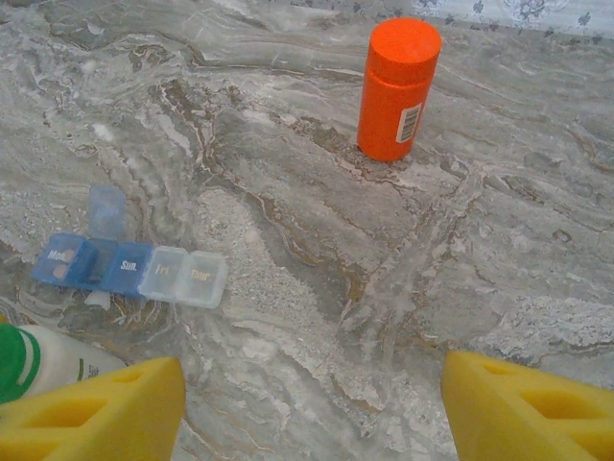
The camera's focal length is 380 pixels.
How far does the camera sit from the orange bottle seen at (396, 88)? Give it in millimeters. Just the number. 273
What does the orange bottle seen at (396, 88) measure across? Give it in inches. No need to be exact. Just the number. 2
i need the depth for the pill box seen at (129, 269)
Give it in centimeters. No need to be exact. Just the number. 28
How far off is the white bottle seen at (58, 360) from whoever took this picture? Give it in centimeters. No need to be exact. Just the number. 19
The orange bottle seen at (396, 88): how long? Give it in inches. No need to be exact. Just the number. 5
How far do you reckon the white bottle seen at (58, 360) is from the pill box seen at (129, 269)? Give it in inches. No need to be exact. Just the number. 4
